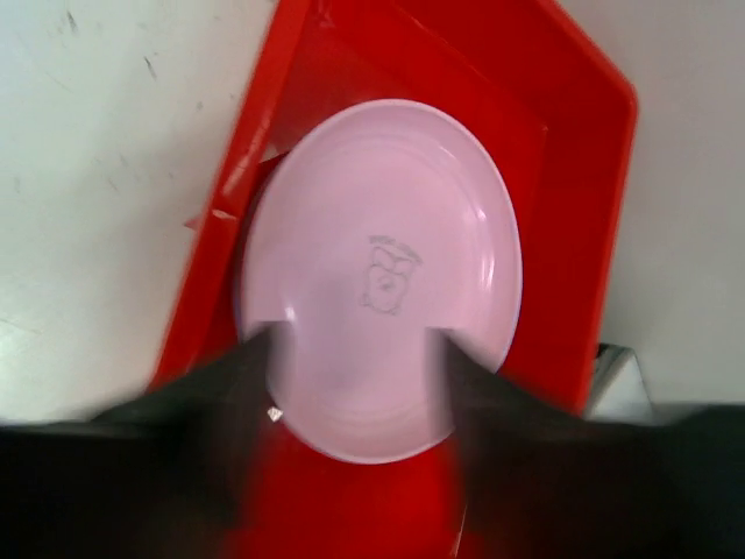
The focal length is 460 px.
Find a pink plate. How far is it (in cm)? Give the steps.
Pixel: (384, 241)
Edges: (380, 100), (380, 461)
Span in pixels = 461 - 100 = 361 px
Real span: about 19.8 cm
Depth = focal length * real span / span in pixels = 460 * 19.8 / 361 = 25.2 cm
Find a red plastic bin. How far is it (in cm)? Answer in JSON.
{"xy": [505, 64], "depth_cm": 34.9}
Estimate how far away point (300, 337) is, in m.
0.242
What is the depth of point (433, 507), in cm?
35.0
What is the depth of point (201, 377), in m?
0.095
